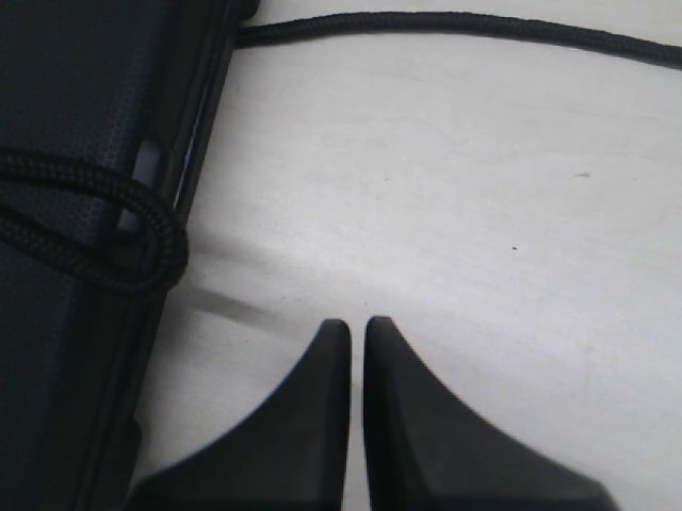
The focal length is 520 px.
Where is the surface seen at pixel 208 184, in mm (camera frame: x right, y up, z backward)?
(-48, 18, -190)

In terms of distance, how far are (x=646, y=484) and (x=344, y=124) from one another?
15.7cm

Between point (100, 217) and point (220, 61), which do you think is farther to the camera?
point (220, 61)

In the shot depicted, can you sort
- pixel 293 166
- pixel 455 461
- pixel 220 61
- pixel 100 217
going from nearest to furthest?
pixel 455 461, pixel 100 217, pixel 220 61, pixel 293 166

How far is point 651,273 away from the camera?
0.181 m

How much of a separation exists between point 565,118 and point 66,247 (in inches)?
6.54

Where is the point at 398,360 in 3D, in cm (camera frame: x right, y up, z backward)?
(1.0, -2.3, -9.4)

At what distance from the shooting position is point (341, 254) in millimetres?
185

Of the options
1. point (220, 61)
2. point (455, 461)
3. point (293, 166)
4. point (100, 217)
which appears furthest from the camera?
point (293, 166)

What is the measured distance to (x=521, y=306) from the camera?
18.0cm

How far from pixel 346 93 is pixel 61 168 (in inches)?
4.12

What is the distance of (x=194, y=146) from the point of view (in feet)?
0.535

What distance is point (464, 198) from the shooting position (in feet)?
0.614

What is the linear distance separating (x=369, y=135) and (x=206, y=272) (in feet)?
0.250

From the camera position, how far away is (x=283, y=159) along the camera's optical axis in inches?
7.52

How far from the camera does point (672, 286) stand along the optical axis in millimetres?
181

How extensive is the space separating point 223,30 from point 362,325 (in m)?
0.107

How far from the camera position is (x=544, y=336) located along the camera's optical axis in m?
0.178

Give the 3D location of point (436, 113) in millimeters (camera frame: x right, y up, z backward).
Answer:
(35, 44, -193)

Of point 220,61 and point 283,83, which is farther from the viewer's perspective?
point 283,83

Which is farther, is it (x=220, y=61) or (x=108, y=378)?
(x=220, y=61)

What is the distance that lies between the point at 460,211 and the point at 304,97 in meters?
0.071

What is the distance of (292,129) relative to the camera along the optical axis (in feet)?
0.633
